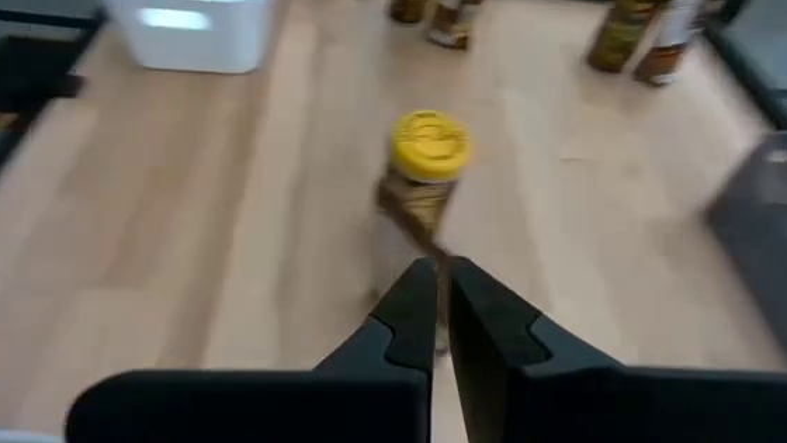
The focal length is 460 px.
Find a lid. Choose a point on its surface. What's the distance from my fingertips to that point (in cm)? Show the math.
Where the fingertips would meet: pixel (437, 274), depth: about 10.9 cm
Lid: pixel (429, 142), depth: about 26.8 cm
Ahead = object depth - fingertip depth = 26.8 - 10.9 = 15.9 cm
Right of the fingertips: about 1.1 cm
Down from the fingertips: about -5.0 cm
Distance = sqrt(ahead^2 + right^2 + down^2) = sqrt(15.9^2 + 1.1^2 + (-5.0)^2) = 16.7 cm
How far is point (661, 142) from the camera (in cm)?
46.0
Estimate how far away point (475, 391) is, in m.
0.077
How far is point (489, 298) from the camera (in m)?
0.081
